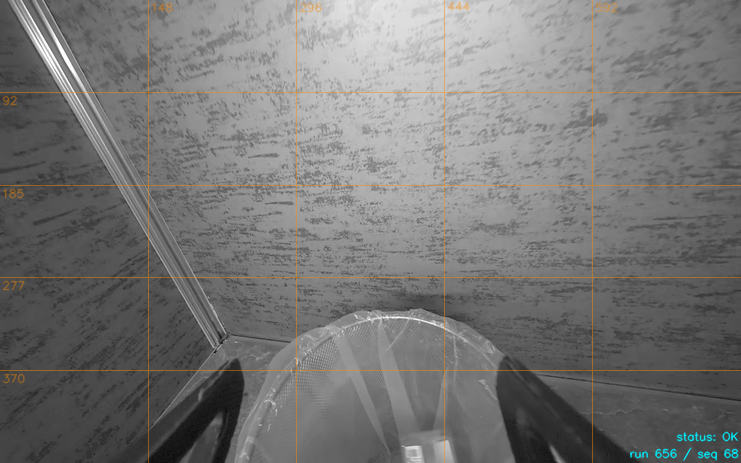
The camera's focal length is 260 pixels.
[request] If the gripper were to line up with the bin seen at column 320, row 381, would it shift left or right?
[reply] left
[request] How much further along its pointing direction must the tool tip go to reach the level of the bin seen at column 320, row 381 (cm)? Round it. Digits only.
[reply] 15
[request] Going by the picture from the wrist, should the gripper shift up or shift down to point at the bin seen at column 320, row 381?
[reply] down
